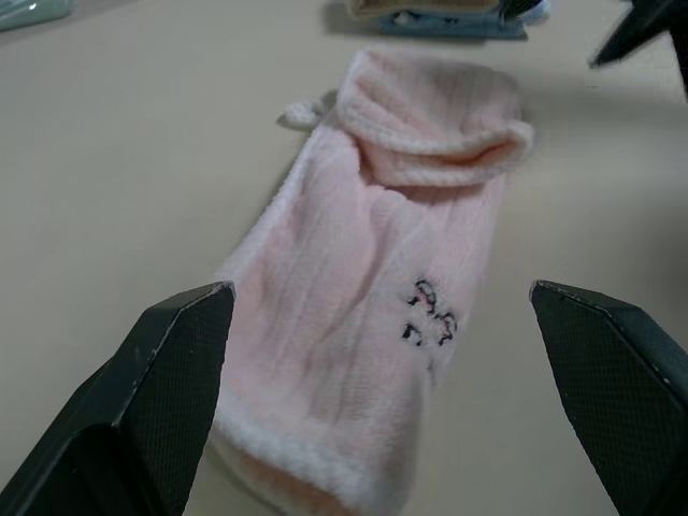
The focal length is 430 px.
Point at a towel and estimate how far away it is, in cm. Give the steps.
Position in the image: (357, 273)
Endpoints: (243, 241), (466, 319)
Span in the image = √((466 - 243)² + (319 - 241)²) = 236 px
True span ≈ 10.1 cm
Depth = focal length · true span / span in the image = 430 · 10.1 / 236 = 18.4 cm
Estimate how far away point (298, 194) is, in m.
0.21
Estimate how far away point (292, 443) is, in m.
0.12
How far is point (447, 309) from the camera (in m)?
0.17
